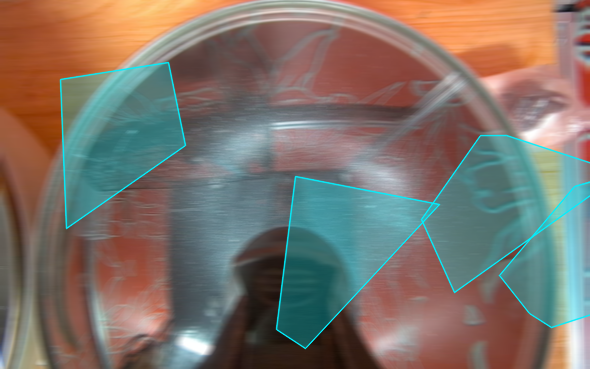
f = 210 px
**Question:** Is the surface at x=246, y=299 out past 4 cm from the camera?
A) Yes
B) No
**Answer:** A

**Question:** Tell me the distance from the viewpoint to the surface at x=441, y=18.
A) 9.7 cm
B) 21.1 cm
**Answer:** B

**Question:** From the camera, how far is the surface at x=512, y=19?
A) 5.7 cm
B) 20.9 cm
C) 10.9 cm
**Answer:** B

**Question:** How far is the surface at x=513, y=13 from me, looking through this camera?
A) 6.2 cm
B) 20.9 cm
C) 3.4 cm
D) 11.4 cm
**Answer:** B

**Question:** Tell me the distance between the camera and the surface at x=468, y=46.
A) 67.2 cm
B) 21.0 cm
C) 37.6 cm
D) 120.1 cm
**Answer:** B

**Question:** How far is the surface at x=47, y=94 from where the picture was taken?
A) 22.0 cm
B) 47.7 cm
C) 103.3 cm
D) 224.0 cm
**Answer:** A

